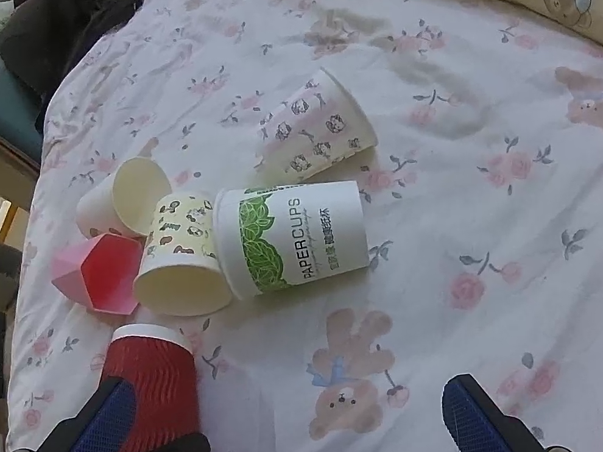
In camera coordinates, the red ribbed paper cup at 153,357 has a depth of 21.5 centimeters.
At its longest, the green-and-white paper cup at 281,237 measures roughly 8.1 centimeters.
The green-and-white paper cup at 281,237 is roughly 5.7 centimeters across.
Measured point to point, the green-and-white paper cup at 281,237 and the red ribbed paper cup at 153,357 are 10.7 centimeters apart.
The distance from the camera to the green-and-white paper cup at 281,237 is 20.2 centimeters.
